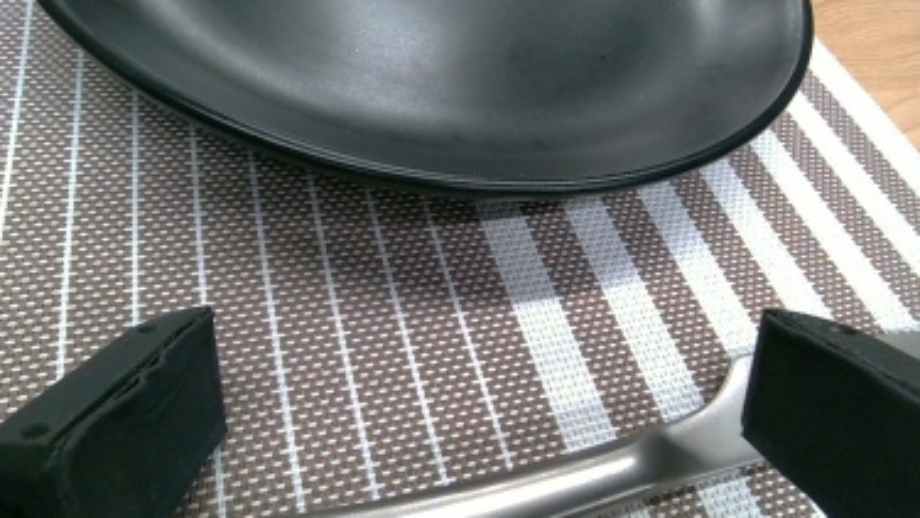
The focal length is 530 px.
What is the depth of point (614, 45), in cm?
15.6
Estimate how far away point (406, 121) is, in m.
0.130
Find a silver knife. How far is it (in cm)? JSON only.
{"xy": [504, 504], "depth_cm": 9.2}
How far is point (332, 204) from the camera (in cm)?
12.4
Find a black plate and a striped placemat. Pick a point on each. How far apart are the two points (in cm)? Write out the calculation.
Black plate: pixel (430, 87), depth ≈ 13.9 cm
Striped placemat: pixel (381, 308), depth ≈ 11.2 cm
Gap across the image ≈ 5.8 cm
Depth gap = 13.9 - 11.2 = 2.7 cm
Straight-line distance = √(gap across the image² + depth gap²) = √(5.8² + 2.7²) = 6.4 cm
